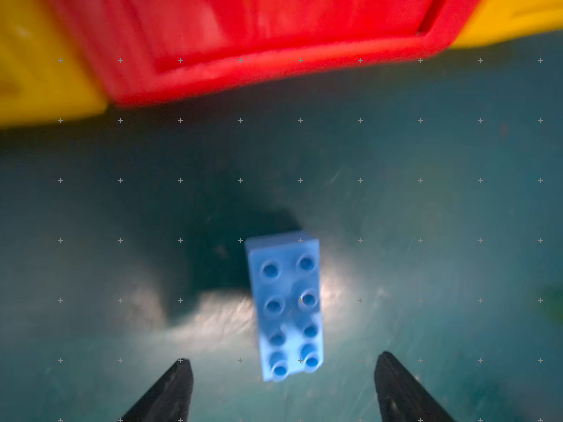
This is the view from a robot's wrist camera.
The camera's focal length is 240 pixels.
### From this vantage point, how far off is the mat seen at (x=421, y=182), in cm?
13.6 centimetres

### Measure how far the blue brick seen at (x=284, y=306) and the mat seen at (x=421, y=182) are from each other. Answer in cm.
10.1 centimetres

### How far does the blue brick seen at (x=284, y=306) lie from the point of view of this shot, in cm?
10.5 centimetres

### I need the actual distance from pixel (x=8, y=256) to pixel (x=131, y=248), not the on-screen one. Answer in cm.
4.5 centimetres

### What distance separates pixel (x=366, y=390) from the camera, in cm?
15.3 centimetres

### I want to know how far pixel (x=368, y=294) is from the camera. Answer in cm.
14.0 centimetres

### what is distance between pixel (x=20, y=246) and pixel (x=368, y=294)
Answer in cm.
16.9 centimetres

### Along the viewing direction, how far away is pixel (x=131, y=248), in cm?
10.5 centimetres

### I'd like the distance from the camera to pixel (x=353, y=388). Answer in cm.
15.0 centimetres

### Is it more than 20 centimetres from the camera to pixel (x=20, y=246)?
no

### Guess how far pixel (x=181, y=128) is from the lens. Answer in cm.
10.3 centimetres

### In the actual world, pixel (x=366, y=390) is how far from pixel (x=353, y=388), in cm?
1.1 centimetres

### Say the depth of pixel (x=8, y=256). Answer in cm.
9.5 centimetres

